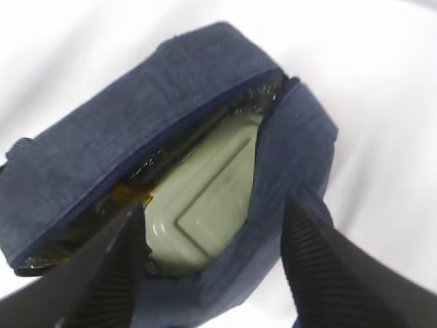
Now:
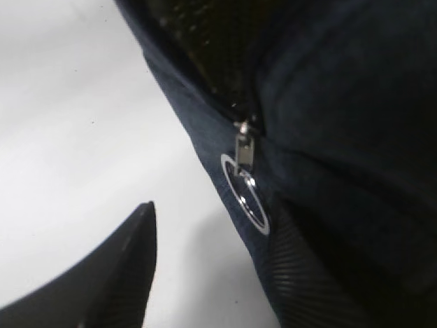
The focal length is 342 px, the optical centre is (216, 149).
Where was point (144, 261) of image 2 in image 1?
on the gripper
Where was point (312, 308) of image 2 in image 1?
on the gripper
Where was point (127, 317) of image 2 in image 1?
on the gripper
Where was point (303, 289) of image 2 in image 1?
on the gripper
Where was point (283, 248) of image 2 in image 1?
on the gripper
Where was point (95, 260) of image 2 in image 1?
on the gripper
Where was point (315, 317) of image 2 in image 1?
on the gripper
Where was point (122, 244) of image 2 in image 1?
on the gripper
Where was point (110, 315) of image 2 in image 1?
on the gripper
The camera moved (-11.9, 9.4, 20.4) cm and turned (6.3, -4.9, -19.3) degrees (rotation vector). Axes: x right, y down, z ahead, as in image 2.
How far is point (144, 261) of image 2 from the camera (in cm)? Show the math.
Same point in image 1: it moves with the camera, so can't triangulate
Depth ≈ 10.1 cm
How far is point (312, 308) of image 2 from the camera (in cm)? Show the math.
Same point in image 1: it moves with the camera, so can't triangulate
Depth ≈ 8.0 cm
